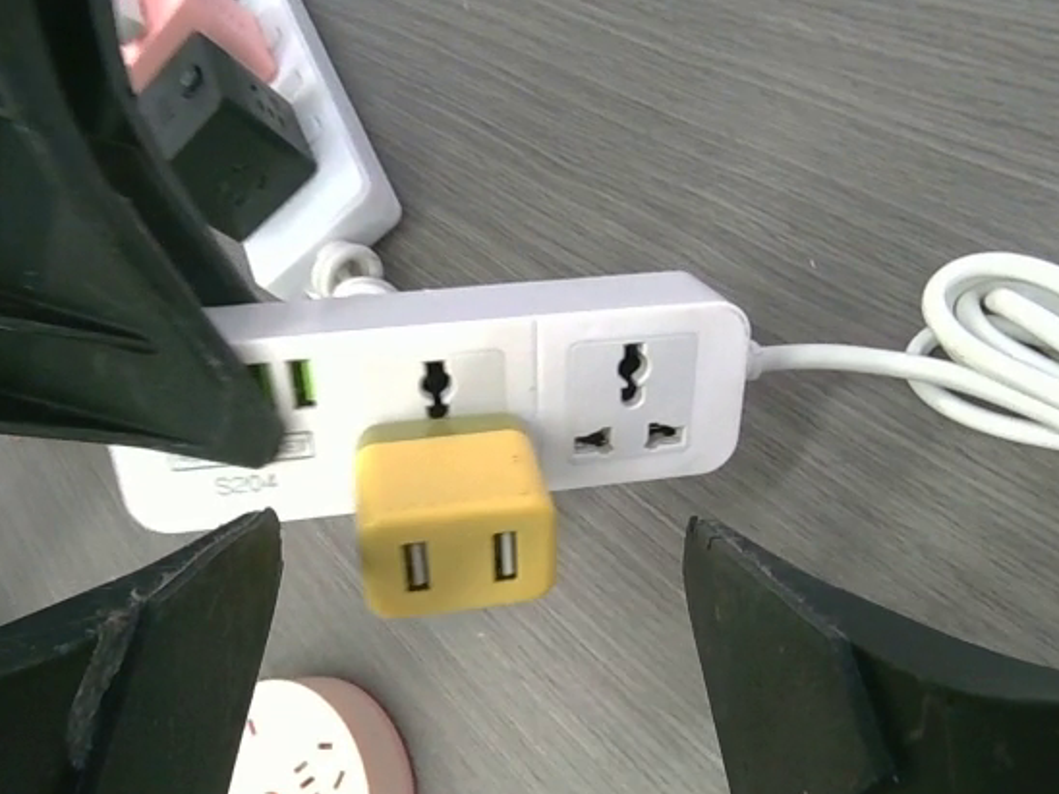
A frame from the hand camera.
Would a camera move just long enough to touch the black adapter at <230, 140> be too short to touch the white power strip at <623, 371>? no
Cropping steadily from the left border, which object starts losing pixels first: the yellow plug at <455, 501> or the white power strip at <623, 371>? the yellow plug
In a swap of the white power strip at <623, 371> and the black adapter at <230, 140>, is the white power strip at <623, 371>'s trip across the image toward the left or right? left
If someone meant to list the yellow plug at <455, 501> and the black adapter at <230, 140> from right to left but mistakenly went left to right, which would they name first, the yellow plug at <455, 501> or the black adapter at <230, 140>? the black adapter
To crop the black adapter at <230, 140> out of the photo while keeping the yellow plug at <455, 501>, which edge should you trim from: top or bottom? top
If the red cube adapter at <219, 14> slid sideways at a constant speed, which way, right or left, would get it out of the photo later? right
